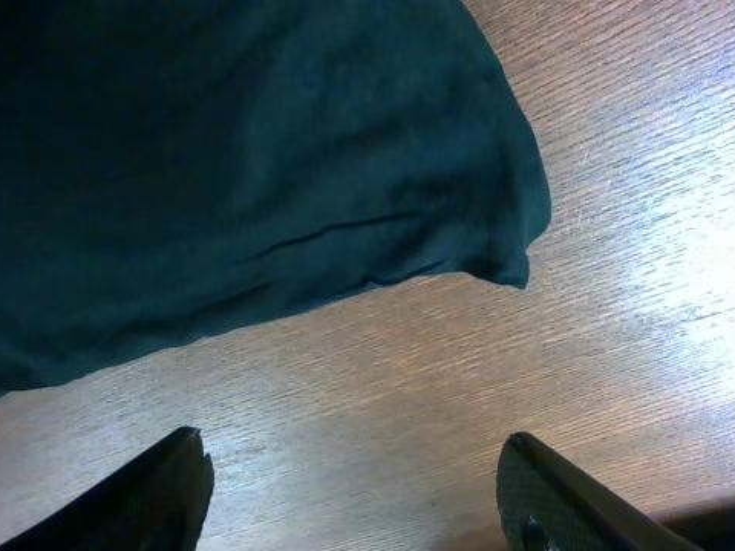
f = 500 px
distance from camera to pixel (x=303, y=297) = 21.6 centimeters
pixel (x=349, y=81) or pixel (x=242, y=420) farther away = pixel (x=242, y=420)
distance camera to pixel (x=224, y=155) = 19.4 centimeters
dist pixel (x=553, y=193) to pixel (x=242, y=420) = 18.2 centimeters
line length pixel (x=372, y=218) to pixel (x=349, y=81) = 5.1 centimeters
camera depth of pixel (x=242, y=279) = 21.6 centimeters
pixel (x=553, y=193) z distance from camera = 19.0 centimeters
